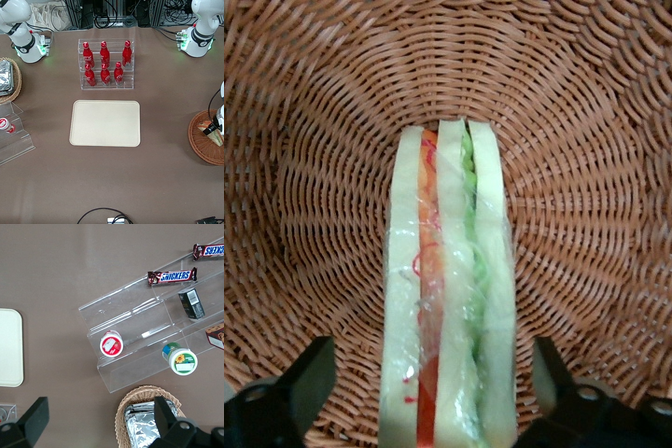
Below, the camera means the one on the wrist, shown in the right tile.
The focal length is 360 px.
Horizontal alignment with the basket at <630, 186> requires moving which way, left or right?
right
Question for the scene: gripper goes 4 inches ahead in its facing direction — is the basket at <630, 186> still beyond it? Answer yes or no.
no
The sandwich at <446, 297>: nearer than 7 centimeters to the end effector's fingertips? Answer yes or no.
yes
